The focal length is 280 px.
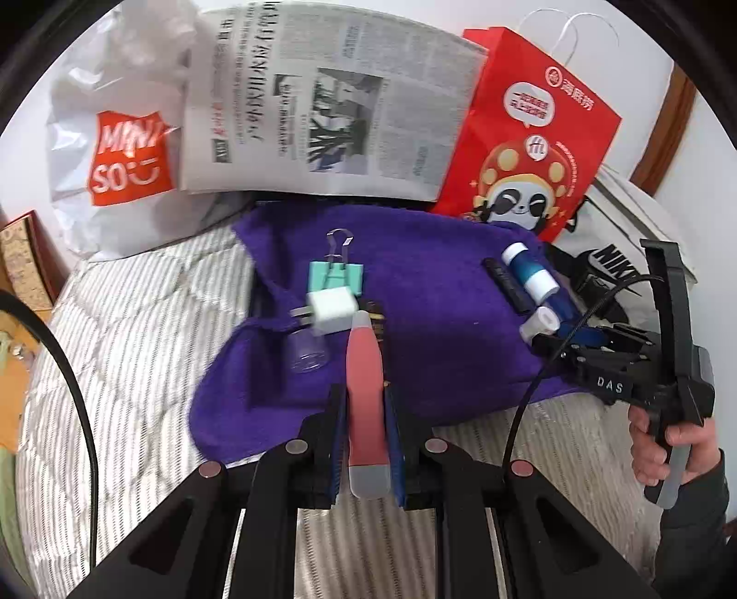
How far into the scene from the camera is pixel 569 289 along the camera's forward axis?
34.8cm

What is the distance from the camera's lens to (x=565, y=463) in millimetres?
177

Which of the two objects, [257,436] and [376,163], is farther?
[376,163]

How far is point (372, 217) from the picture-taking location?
0.274 metres

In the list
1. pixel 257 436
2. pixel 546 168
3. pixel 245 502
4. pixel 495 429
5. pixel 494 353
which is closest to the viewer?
pixel 245 502

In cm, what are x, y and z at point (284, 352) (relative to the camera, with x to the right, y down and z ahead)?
(-5.4, 2.3, 18.8)

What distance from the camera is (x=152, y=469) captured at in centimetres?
12.4

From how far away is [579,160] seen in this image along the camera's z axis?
24.7cm

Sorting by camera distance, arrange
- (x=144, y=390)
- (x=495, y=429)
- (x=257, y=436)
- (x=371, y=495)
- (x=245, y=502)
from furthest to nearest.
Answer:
(x=495, y=429) > (x=144, y=390) > (x=257, y=436) > (x=371, y=495) > (x=245, y=502)

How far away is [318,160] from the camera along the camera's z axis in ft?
0.725

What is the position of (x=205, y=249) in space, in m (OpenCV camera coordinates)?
(-0.160, -0.071, 0.248)

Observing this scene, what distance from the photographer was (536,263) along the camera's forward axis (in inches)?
11.09

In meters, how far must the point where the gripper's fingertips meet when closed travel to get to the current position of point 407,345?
0.094

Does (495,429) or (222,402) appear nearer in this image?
(222,402)

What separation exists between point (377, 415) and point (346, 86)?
25.9cm

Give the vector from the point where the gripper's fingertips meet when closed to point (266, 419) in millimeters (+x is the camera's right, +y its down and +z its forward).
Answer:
(-49, 16, 1)

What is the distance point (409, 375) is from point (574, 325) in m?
0.190

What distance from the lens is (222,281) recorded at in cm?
22.8

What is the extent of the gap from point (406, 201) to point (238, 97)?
0.204m

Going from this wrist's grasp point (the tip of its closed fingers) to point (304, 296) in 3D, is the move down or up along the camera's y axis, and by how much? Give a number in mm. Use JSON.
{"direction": "up", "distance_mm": 53}

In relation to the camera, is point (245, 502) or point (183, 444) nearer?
point (245, 502)

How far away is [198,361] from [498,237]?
0.343 metres

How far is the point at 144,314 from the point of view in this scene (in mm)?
189

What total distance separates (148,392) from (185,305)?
0.081 m

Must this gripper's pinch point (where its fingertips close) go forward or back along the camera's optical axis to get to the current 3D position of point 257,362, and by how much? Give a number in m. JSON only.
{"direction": "forward", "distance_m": 0.025}

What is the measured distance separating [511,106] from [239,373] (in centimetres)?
34.5

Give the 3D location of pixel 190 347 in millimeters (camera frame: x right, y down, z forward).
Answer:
(-131, 21, 184)
